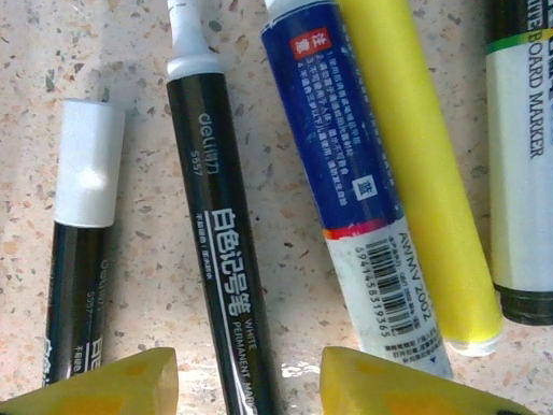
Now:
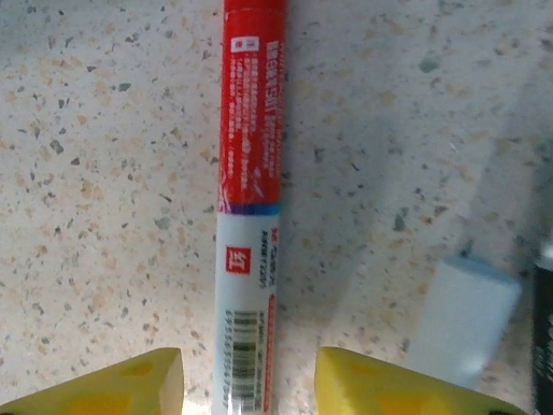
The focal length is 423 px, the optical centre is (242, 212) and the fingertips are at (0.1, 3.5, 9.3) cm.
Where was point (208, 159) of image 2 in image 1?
out of view
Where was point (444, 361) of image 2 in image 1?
[68, 183]
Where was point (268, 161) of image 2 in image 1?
out of view
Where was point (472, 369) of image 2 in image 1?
[89, 183]
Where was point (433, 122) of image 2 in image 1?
out of view
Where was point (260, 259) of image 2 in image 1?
out of view
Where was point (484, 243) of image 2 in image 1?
[117, 90]
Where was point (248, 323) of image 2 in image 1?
out of view
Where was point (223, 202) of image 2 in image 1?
out of view
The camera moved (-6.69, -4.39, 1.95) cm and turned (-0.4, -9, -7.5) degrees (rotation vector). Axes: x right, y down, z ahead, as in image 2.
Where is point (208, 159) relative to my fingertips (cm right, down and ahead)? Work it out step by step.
In image 1: out of view, so can't triangulate
Depth ~ 11.2 cm
Right of the camera = (x - centre x) * depth / focal length = (208 - 242) * 11.2 / 423 = -0.9 cm
Down from the camera = (y - centre y) * depth / focal length = (159 - 212) * 11.2 / 423 = -1.4 cm
Offset = (right, down, depth) - fingertips = (-0.9, -1.4, 11.2) - (0.1, 3.5, 9.3) = (-1.0, -4.9, 1.9) cm
Between the fingers? no
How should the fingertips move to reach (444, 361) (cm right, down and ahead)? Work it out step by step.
In image 1: (68, 183)
Lens distortion: small
Corrected for the turn = (68, 183) rotated by (0.4, 9, 7.5) degrees = (146, 164)
Parallax in x = 146 - 444 = -298 px
Pixels from centre = 146 - 242 = -96 px
Depth = (focal length * move right - pixels from centre * move ahead) / parallax = (423 * (-6.69) - (-96) * 1.95) / (-298) = (-2829.87 - (-187.2)) / (-298) = -2642.67 / (-298) = 8.9 cm
Right of the camera = (x - centre x) * depth / focal length = (444 - 242) * 8.9 / 423 = 4.3 cm
Down from the camera = (y - centre y) * depth / focal length = (361 - 212) * 8.9 / 423 = 3.1 cm
Offset = (right, down, depth) - fingertips = (4.3, 3.1, 8.9) - (0.1, 3.5, 9.3) = (4.2, -0.4, -0.4) cm
Between the fingers? maybe
